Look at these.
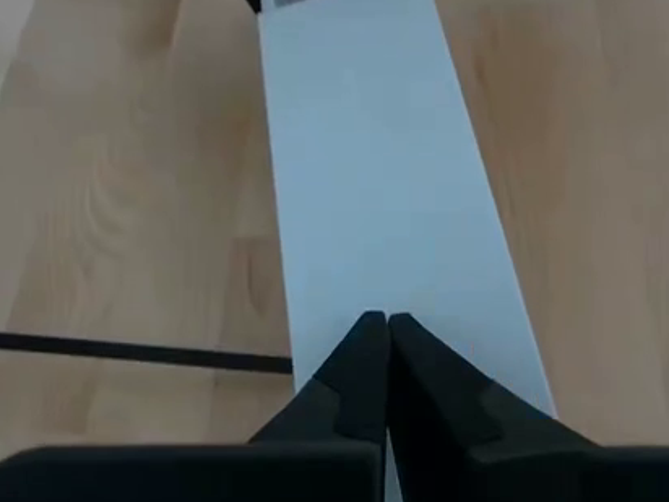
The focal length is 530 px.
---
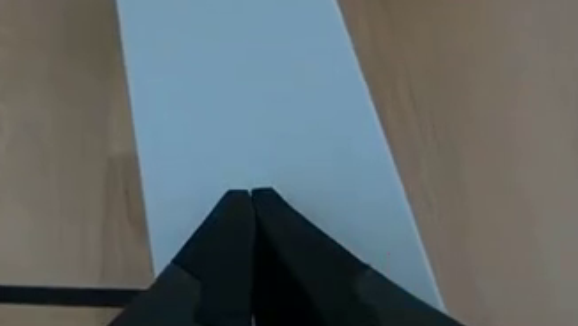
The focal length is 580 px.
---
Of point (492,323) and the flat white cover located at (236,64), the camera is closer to the flat white cover located at (236,64).
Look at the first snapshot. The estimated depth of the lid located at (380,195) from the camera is 4.6 inches.
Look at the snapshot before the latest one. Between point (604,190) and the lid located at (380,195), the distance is 3.7 inches.
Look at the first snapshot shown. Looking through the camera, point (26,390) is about 7.5 inches away.
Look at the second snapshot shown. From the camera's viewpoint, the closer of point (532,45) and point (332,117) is point (332,117).
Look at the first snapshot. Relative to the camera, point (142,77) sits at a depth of 9.4 inches.
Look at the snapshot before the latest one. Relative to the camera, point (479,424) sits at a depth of 2.5 inches.
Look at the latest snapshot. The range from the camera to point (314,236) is 3.4 inches.
